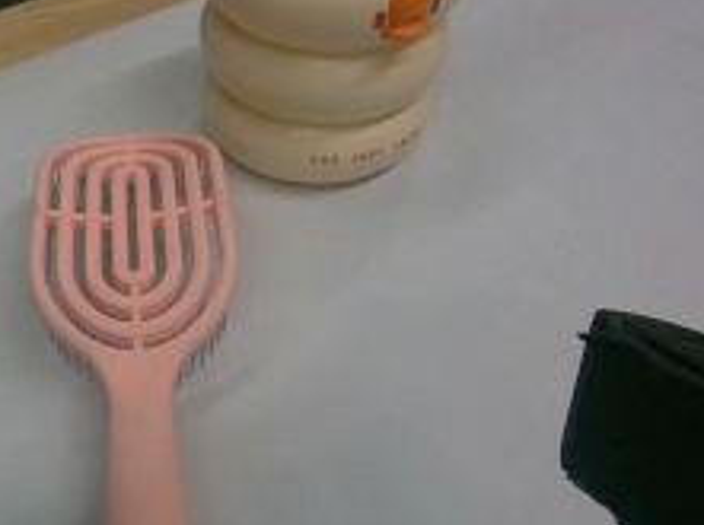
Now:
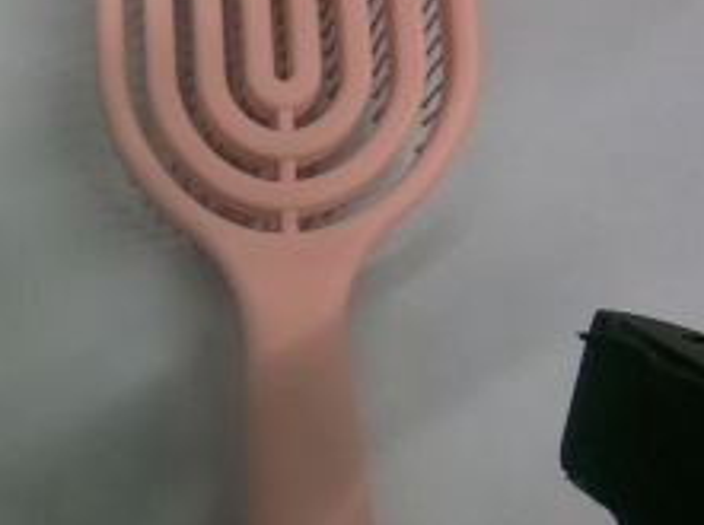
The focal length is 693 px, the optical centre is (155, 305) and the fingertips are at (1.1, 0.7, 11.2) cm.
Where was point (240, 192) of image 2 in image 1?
[108, 327]
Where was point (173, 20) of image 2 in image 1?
[73, 246]
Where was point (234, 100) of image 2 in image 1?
[105, 282]
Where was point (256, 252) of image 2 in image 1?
[117, 361]
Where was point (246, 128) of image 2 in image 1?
[112, 295]
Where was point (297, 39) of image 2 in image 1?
[142, 253]
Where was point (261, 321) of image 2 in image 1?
[119, 401]
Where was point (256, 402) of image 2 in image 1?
[115, 454]
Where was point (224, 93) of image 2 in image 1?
[100, 279]
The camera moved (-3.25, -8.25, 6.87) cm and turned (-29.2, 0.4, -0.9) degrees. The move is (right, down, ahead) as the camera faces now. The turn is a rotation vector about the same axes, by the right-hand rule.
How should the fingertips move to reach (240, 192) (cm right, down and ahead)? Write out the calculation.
Match in image 1: (108, 327)
Lens distortion: small
Without the rotation = (108, 327) rotated by (29.2, -0.4, 0.9) degrees = (99, -55)
Shift in y = -55 - 192 = -247 px
Pixels from centre = -55 - 305 = -360 px
Depth = (focal length * move down - pixels from centre * move ahead) / shift = (693 * (-8.25) - (-360) * 6.87) / (-247) = (-5717.25 - (-2473.2)) / (-247) = -3244.05 / (-247) = 13.1 cm
Right of the camera = (x - centre x) * depth / focal length = (240 - 155) * 13.1 / 693 = 1.6 cm
Down from the camera = (y - centre y) * depth / focal length = (192 - 305) * 13.1 / 693 = -2.1 cm
Offset = (right, down, depth) - fingertips = (1.6, -2.1, 13.1) - (1.1, 0.7, 11.2) = (0.5, -2.8, 1.9) cm
Would the fingertips close on that exact spot? no
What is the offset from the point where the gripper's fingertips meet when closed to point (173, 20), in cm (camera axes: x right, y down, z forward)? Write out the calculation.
Match in image 1: (73, 246)
Lens distortion: small
Without the rotation = (73, 246) rotated by (29.2, -0.4, 0.9) degrees = (55, -166)
Shift in y = -166 - 20 = -186 px
Pixels from centre = -166 - 305 = -471 px
Depth = (focal length * move down - pixels from centre * move ahead) / shift = (693 * (-8.25) - (-471) * 6.87) / (-186) = (-5717.25 - (-3235.77)) / (-186) = -2481.48 / (-186) = 13.3 cm
Right of the camera = (x - centre x) * depth / focal length = (173 - 155) * 13.3 / 693 = 0.3 cm
Down from the camera = (y - centre y) * depth / focal length = (20 - 305) * 13.3 / 693 = -5.5 cm
Offset = (right, down, depth) - fingertips = (0.3, -5.5, 13.3) - (1.1, 0.7, 11.2) = (-0.8, -6.2, 2.1) cm
Would the fingertips close on that exact spot? no
